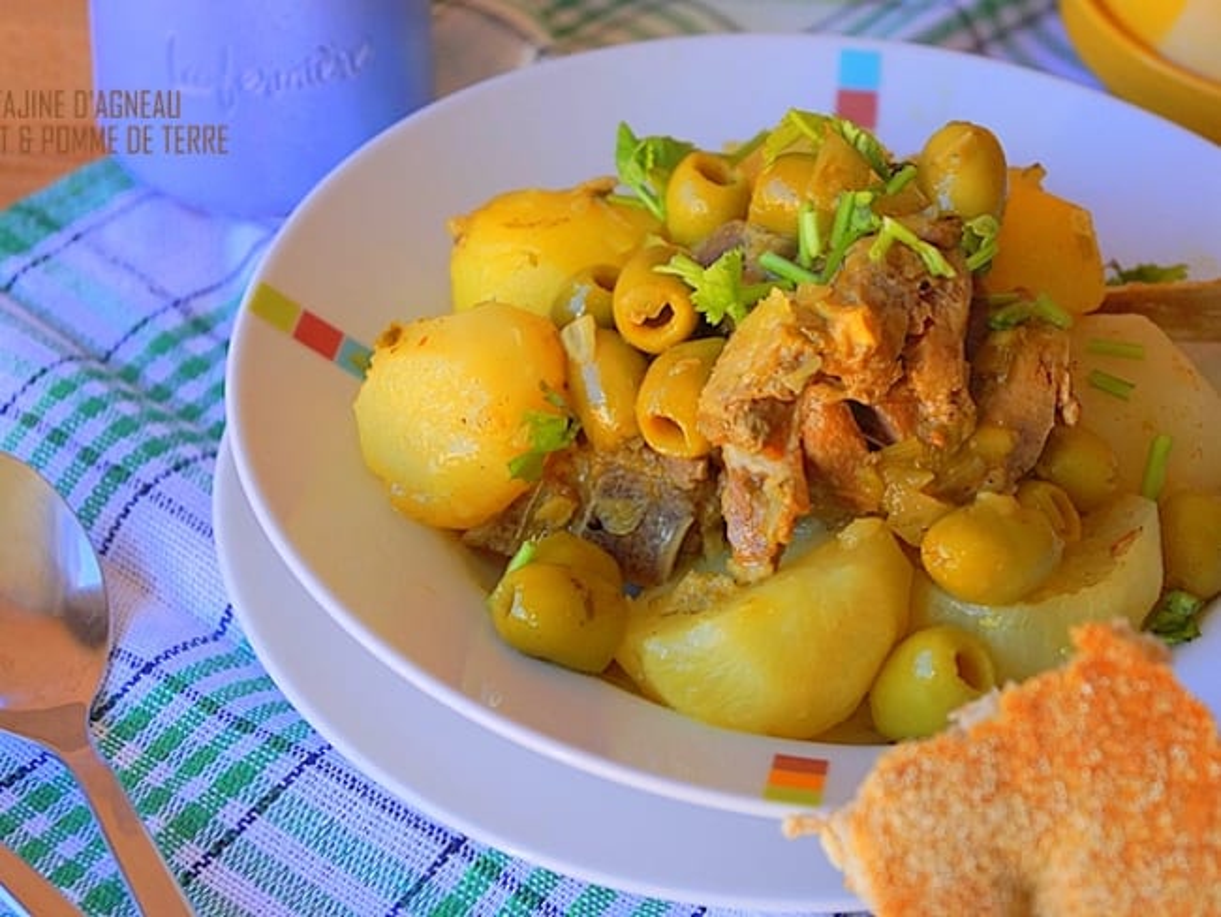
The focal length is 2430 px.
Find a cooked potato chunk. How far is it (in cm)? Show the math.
Position in the image: (774, 636)
Opposite edges: (635, 681), (906, 594)
Span in the image = √((906 - 635)² + (681 - 594)²) = 285 px
Real span ≈ 5.3 cm
Depth = focal length · real span / span in the image = 2430 · 5.3 / 285 = 45.2 cm
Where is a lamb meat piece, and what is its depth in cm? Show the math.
Position in the image: (761, 427)
Opposite edges: (750, 577), (772, 292)
Span in the image = √((772 - 750)² + (577 - 292)²) = 286 px
Real span ≈ 5.3 cm
Depth = focal length · real span / span in the image = 2430 · 5.3 / 286 = 45.0 cm
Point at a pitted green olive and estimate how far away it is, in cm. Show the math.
Position in the image: (562, 604)
Opposite edges: (510, 568), (618, 641)
Span in the image = √((618 - 510)² + (641 - 568)²) = 130 px
Real span ≈ 2.5 cm
Depth = focal length · real span / span in the image = 2430 · 2.5 / 130 = 46.7 cm
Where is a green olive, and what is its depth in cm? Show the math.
Position in the image: (990, 551)
Opposite edges: (921, 555), (1062, 545)
Span in the image = √((1062 - 921)² + (555 - 545)²) = 141 px
Real span ≈ 2.6 cm
Depth = focal length · real span / span in the image = 2430 · 2.6 / 141 = 44.8 cm
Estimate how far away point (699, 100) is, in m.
0.60
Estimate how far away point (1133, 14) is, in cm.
64.0
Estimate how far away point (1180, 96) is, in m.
0.62
